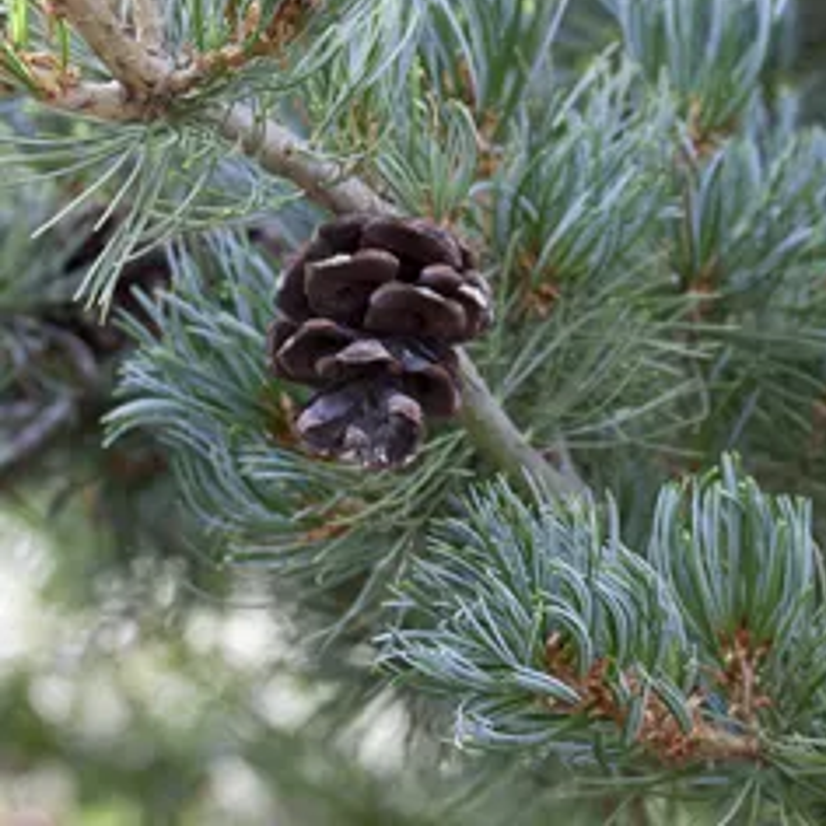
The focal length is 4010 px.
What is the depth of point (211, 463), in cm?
103.5
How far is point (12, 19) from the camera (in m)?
0.872
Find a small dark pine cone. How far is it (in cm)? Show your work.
Location: (376, 334)
Edge pixels: (344, 460), (404, 222)
Apparent size = √((404 - 344)² + (460 - 222)²) = 245 px
True size ≈ 5.7 cm
Depth = focal length · true size / apparent size = 4010 · 5.7 / 245 = 93.3 cm
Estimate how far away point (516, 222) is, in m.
1.010
